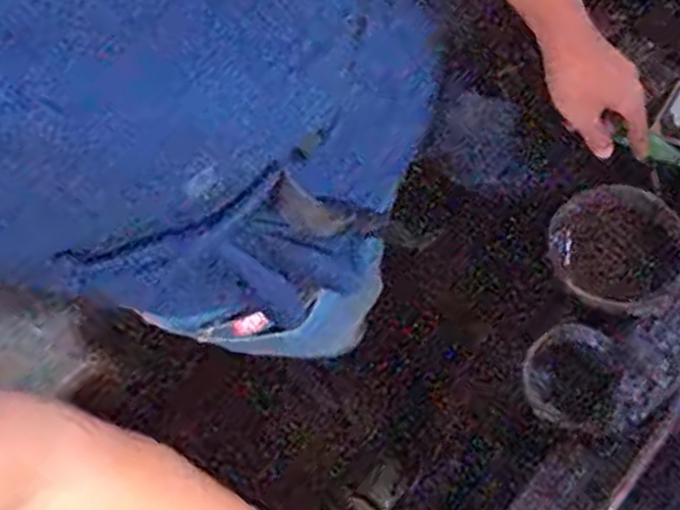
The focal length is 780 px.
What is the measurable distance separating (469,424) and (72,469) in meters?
0.361

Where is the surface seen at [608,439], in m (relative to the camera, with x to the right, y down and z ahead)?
(0.219, 0.150, 0.619)

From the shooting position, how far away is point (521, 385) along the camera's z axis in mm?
664

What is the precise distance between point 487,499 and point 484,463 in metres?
0.028

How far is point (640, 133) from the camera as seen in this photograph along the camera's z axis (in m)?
0.619

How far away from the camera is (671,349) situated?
0.604 m

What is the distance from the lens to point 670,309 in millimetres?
619

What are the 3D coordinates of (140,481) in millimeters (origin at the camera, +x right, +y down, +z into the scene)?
(-92, 109, 422)

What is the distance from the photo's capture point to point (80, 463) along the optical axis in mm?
400

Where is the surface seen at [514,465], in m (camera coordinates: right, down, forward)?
(0.147, 0.174, 0.647)

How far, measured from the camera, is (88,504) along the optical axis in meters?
0.398

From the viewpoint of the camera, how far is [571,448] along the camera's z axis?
63.2 centimetres

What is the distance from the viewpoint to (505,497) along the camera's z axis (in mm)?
640

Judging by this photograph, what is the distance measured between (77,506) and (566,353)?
1.317 feet

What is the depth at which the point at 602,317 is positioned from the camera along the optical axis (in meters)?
0.640
